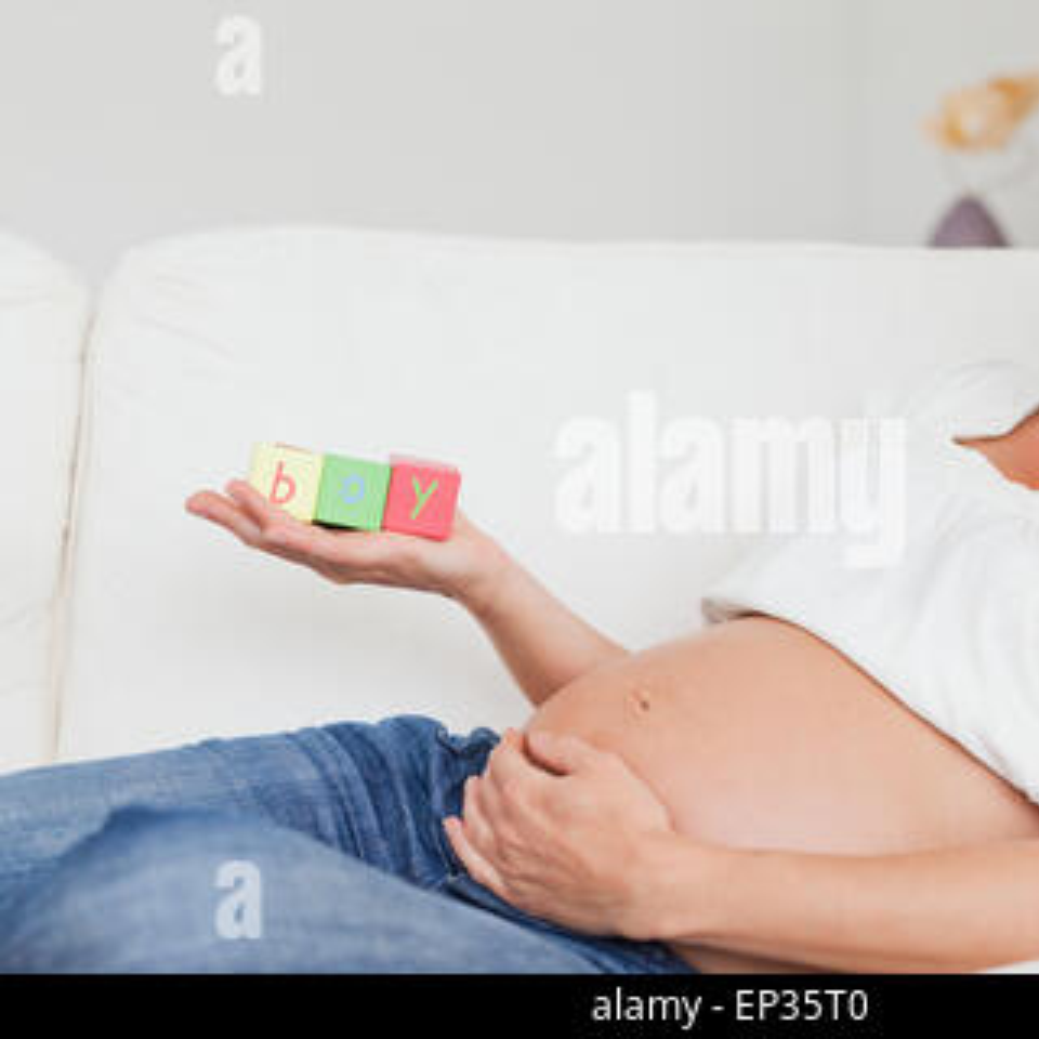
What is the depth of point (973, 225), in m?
3.547
